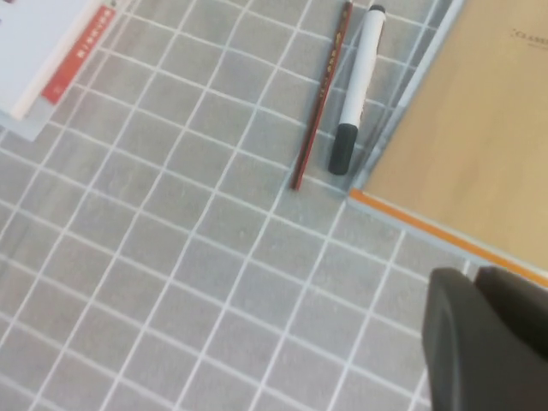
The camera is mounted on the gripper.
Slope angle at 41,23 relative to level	2 degrees
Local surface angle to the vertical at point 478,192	87 degrees
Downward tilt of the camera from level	71 degrees
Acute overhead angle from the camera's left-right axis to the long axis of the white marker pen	76 degrees
